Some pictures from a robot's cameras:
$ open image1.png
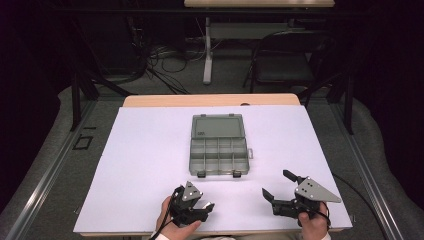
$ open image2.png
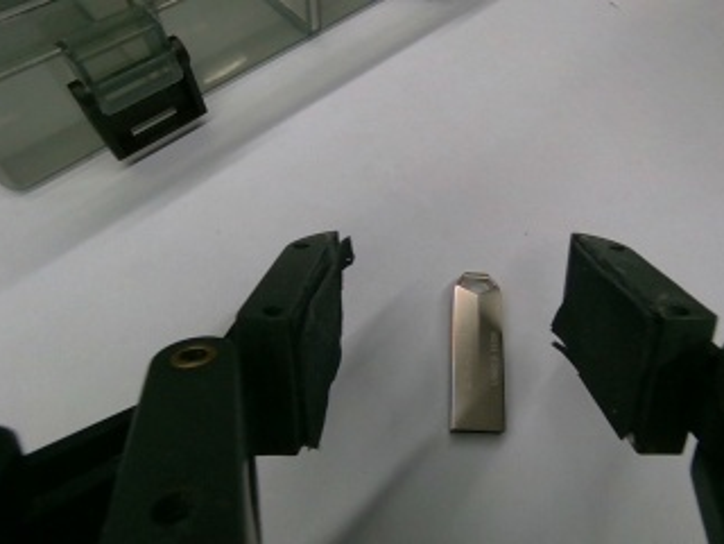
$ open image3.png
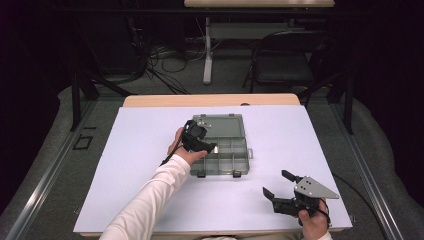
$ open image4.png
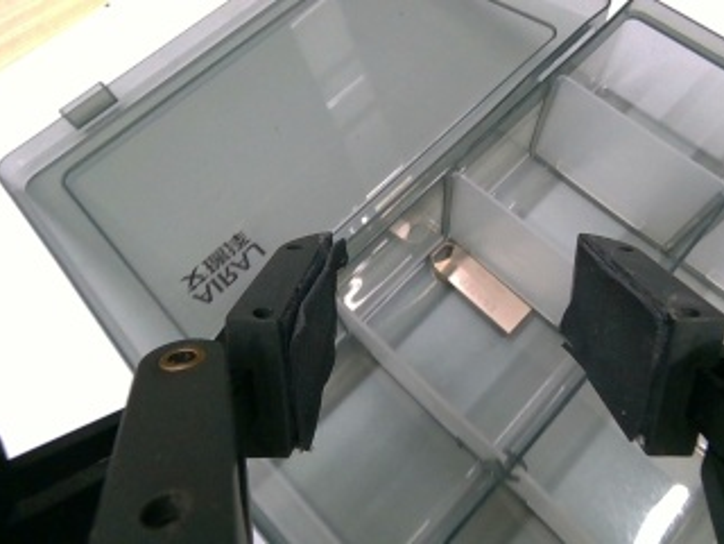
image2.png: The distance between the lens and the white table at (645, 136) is 0.159 metres.
